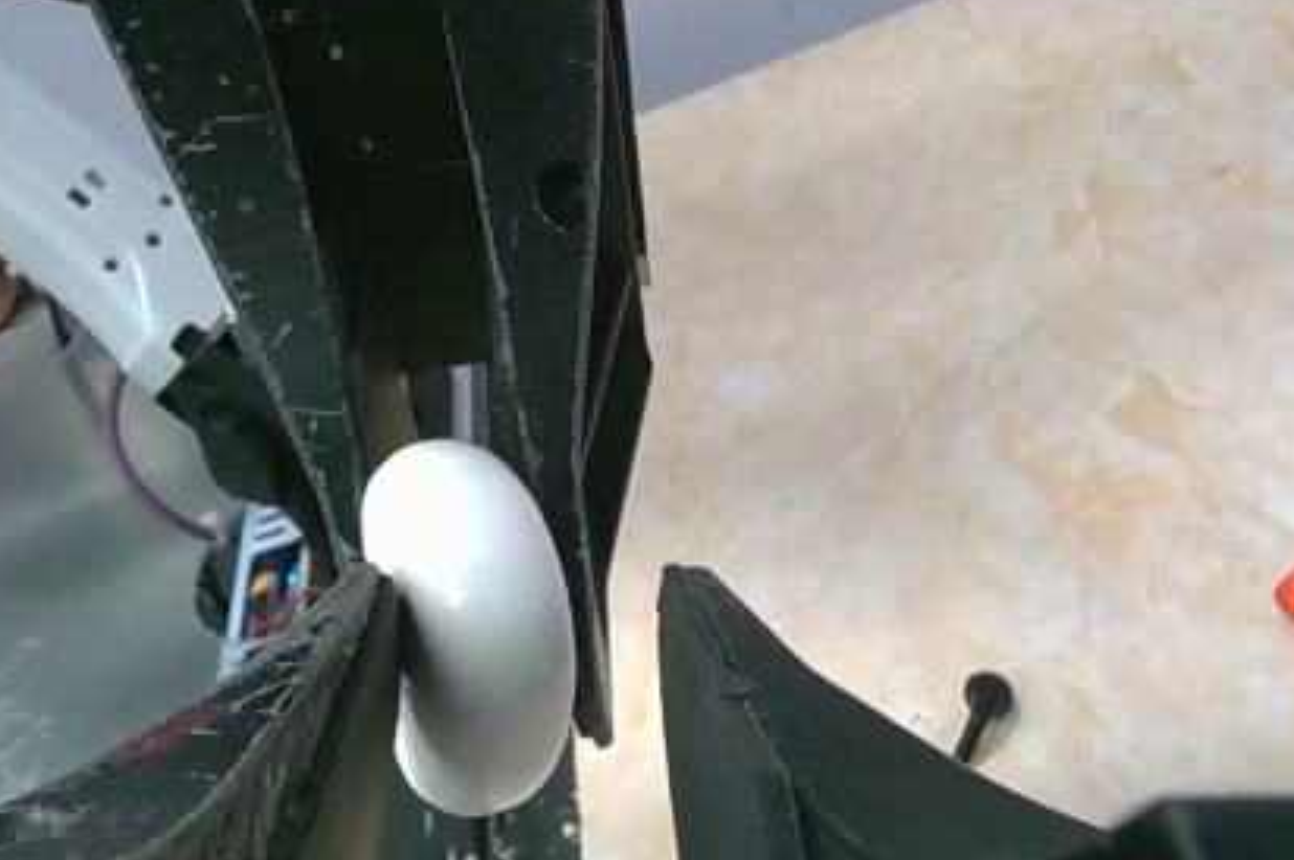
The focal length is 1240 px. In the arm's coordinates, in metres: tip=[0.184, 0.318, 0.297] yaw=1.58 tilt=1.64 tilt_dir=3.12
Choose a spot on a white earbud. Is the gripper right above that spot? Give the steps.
White earbud: pixel (453, 528)
Spot straight below the gripper: (537, 588)
Error right in the image ≈ -0.009 m
Error up in the image ≈ 0.007 m
Image right, in the arm's axes = (cos(yaw), sin(yaw)) = (cos(1.58), sin(1.58)) = (-0.009, 1.000)
Image up, in the arm's axes = (-sin(yaw), cos(yaw)) = (-1.000, -0.009)
Move = error right × image right + error up × image up = -0.009 × (-0.009, 1.000) + 0.007 × (-1.000, -0.009) = (-0.007, -0.009) m
New position = tip + move = (0.184, 0.318) + (-0.007, -0.009) = (0.177, 0.309) m
Length of the move = √((-0.007)² + (-0.009)²) = 0.011 m
Lined up (within 0.02 m)? 0.011 < 0.02, so yes
